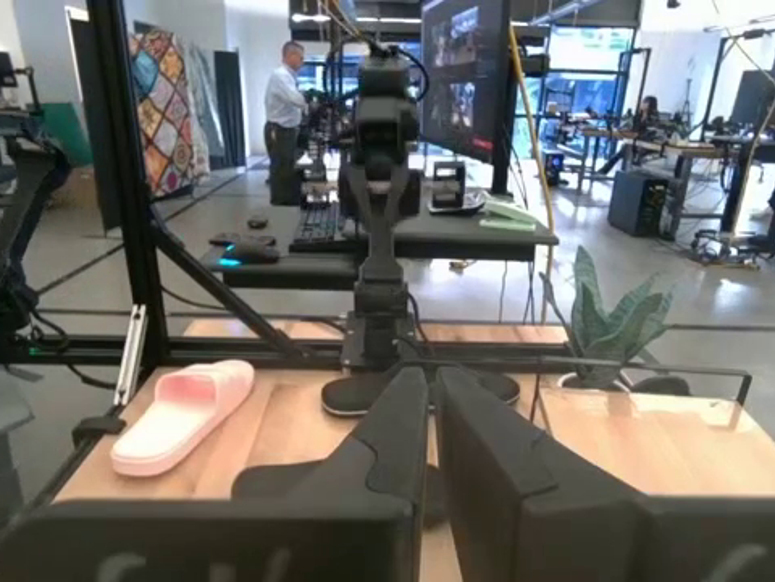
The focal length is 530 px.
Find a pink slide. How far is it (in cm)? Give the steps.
Pixel: (199, 393)
Edges: (115, 470), (233, 361)
Size in pixels = sqrt((233 - 115)^2 + (470 - 361)^2) = 161 px
Actual size ≈ 21.6 cm
Distance = focal length * actual size / size in pixels = 530 * 21.6 / 161 = 71.1 cm
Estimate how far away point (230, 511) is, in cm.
3.5
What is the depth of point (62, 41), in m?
4.407
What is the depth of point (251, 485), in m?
0.599
